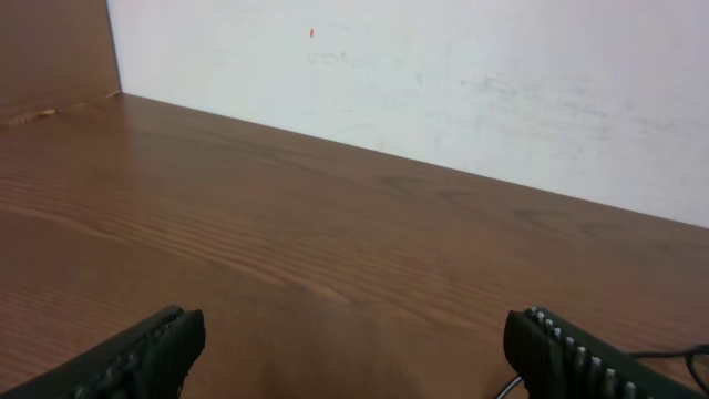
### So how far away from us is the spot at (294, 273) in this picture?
About 34.6 cm.

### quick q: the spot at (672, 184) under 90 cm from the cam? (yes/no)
Yes

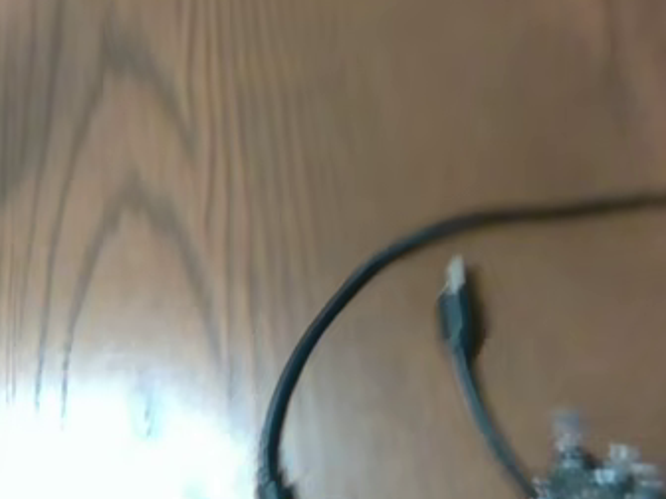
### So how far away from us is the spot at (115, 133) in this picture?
About 32.1 cm.

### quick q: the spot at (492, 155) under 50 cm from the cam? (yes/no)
Yes

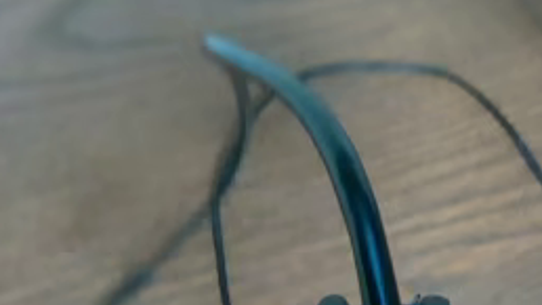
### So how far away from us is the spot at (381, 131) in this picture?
About 43.6 cm.

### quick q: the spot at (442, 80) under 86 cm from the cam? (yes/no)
Yes

